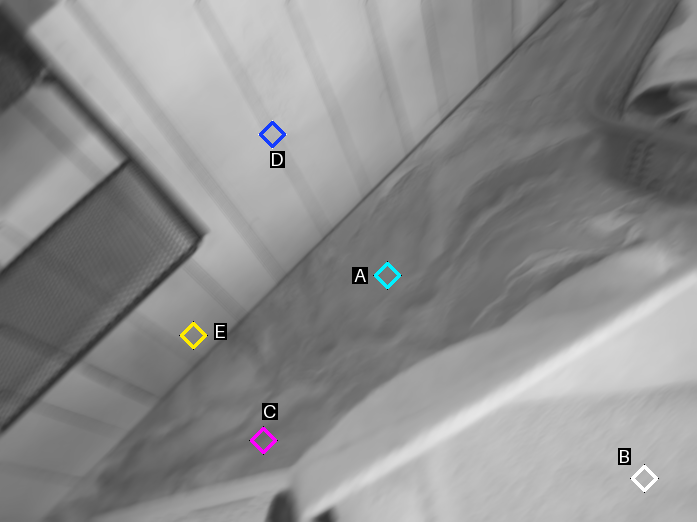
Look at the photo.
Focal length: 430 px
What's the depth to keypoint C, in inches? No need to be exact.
It's about 17 inches away.
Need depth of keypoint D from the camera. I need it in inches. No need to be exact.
It's about 16 inches away.
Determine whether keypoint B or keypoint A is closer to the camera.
It looks like keypoint B is nearer.
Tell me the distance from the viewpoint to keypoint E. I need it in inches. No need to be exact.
18 inches or so.
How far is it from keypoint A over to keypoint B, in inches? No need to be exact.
10 inches
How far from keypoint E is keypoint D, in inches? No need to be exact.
roughly 9 inches
